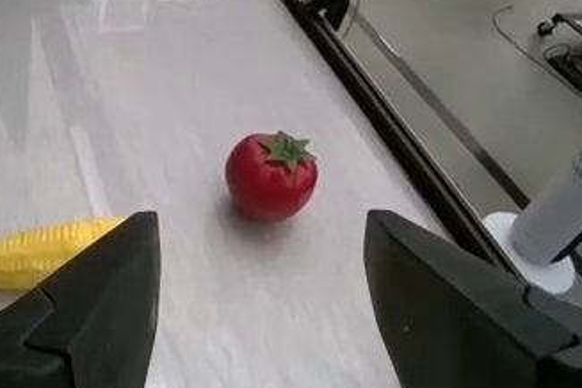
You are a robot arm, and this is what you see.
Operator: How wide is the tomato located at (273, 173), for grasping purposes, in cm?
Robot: 6.9
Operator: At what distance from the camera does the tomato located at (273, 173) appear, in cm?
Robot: 43.1
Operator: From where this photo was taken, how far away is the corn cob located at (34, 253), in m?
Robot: 0.354
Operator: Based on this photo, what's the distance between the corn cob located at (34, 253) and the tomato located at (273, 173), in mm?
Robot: 178
